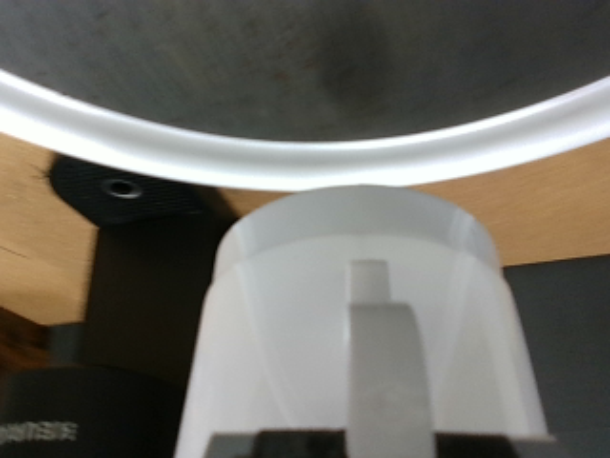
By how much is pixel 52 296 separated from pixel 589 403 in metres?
0.67

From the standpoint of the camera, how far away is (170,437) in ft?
1.29

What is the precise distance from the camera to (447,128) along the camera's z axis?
0.627 feet

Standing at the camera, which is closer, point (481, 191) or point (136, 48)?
point (136, 48)

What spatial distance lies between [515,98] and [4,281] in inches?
28.43

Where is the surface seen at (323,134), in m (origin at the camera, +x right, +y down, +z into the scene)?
(0.003, -0.031, 0.194)

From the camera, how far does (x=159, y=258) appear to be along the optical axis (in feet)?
1.70

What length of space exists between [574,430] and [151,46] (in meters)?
0.62

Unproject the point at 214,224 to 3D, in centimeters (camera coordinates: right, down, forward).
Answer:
(-9.1, -0.3, 52.6)

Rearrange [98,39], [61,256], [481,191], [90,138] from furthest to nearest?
[61,256] → [481,191] → [90,138] → [98,39]

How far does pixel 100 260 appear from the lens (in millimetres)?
536

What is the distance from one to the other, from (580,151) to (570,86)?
0.36 m

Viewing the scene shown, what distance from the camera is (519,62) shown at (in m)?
0.17

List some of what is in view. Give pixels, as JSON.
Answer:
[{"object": "white cup", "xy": [286, 325]}]

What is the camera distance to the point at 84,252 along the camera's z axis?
66.8cm

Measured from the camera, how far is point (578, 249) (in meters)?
0.67

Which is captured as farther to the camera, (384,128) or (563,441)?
(563,441)

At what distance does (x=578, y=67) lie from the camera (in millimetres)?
169
